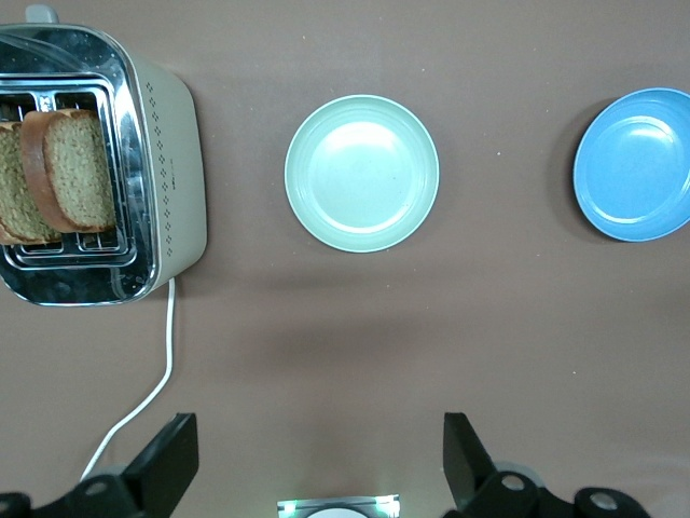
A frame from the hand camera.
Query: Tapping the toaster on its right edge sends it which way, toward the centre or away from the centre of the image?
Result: Away from the centre
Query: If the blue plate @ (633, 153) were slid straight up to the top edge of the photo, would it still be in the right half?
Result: Yes
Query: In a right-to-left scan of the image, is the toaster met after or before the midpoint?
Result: After
